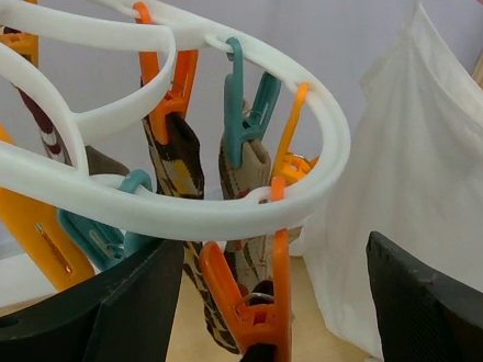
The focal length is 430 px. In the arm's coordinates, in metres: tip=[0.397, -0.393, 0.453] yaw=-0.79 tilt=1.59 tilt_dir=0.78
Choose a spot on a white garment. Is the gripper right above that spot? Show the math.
White garment: pixel (446, 176)
Going straight down, the gripper lands at: (270, 243)
Gap right in the picture ~ 0.149 m
Gap up in the picture ~ 0.162 m
Picture right, in the arm's axes = (cos(yaw), sin(yaw)) = (cos(-0.79), sin(-0.79)) = (0.704, -0.710)
Picture up, in the arm's axes = (-sin(yaw), cos(yaw)) = (0.710, 0.704)
Move = gap right * picture right + gap up * picture up = 0.149 * (0.704, -0.710) + 0.162 * (0.710, 0.704) = (0.220, 0.008) m
Goal = tip + move = (0.397, -0.393) + (0.220, 0.008) = (0.617, -0.385) m
Length of the move = sqrt(0.220**2 + 0.008**2) = 0.220 m
Lined up (within 0.02 m)? 0.220 >= 0.02, so no
